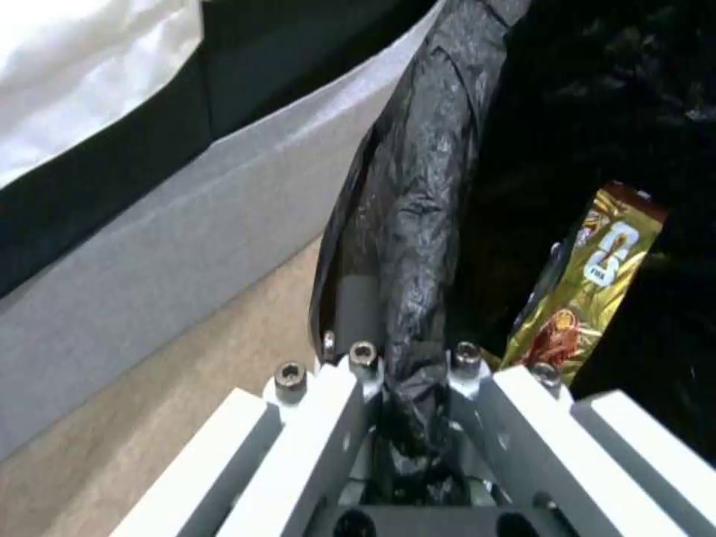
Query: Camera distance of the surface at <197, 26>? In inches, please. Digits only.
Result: 11.7
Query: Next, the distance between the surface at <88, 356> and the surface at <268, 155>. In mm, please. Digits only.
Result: 277
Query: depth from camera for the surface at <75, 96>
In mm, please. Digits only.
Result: 240
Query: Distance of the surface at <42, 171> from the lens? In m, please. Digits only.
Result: 0.281
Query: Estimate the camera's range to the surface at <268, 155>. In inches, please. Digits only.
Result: 18.4
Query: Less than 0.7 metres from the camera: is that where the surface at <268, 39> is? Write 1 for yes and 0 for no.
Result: 1
